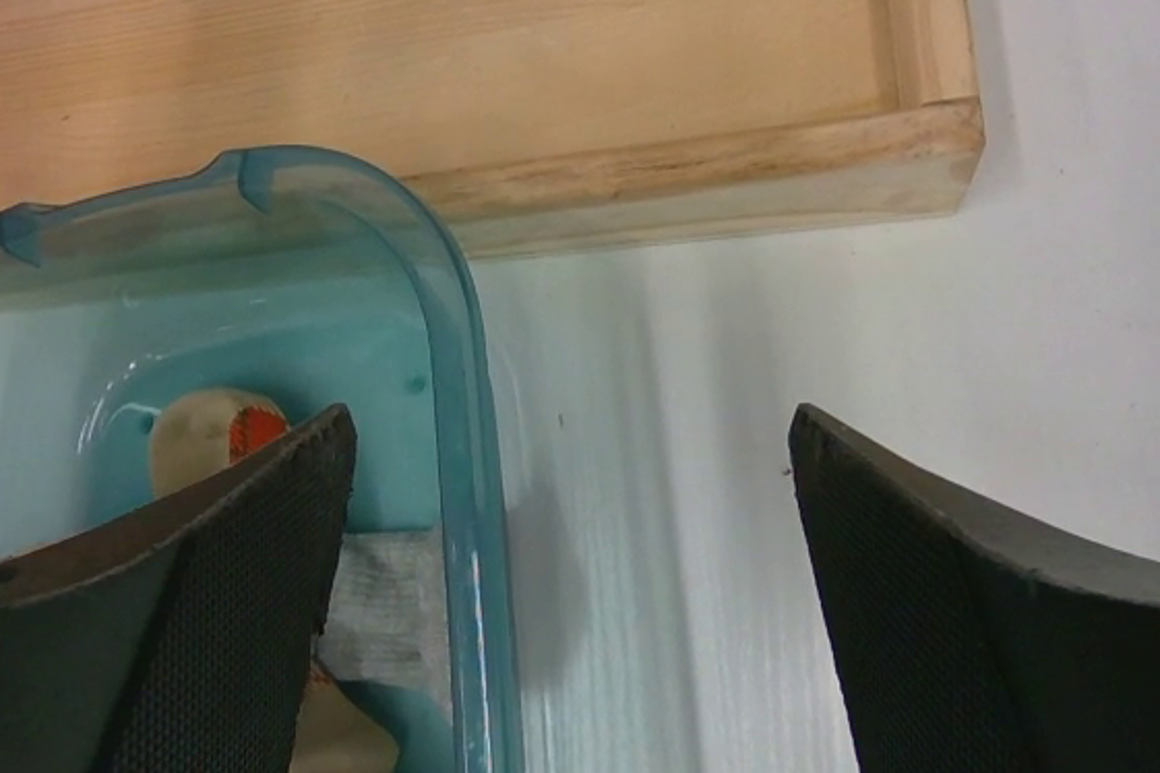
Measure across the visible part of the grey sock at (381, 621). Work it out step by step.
Physical size ≈ 5.0 cm
Edges: (376, 533), (385, 683)
Size in pixels = √((385 - 376)² + (683 - 533)²) = 150 px
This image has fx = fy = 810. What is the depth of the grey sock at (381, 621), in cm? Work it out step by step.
Depth = focal length × physical size / size in pixels = 810 × 5.0 / 150 = 27.0 cm
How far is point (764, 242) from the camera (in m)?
0.285
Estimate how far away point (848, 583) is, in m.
0.118
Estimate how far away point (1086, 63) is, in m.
0.268
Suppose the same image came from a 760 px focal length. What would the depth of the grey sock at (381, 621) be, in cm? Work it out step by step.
Depth = focal length × physical size / size in pixels = 760 × 5.0 / 150 = 25.3 cm
